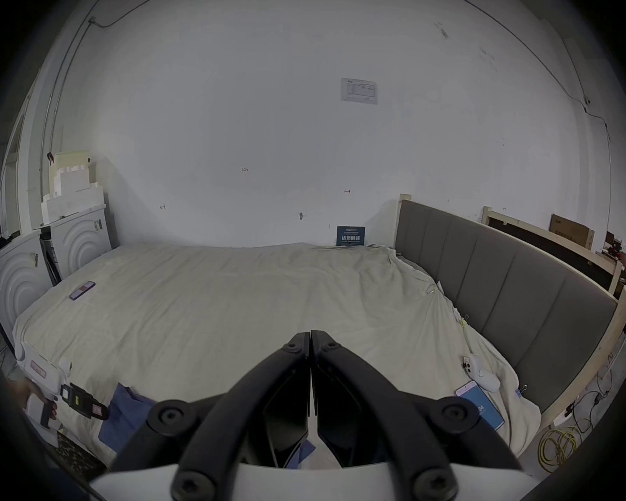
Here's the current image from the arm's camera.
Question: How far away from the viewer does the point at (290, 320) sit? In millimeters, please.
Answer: Estimated at 565 millimeters.

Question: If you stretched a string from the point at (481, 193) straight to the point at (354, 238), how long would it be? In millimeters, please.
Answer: Somewhere around 1107 millimeters.

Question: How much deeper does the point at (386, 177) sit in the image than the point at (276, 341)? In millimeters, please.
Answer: Roughly 634 millimeters farther from the camera.

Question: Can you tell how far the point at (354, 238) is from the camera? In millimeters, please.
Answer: 1250 millimeters.

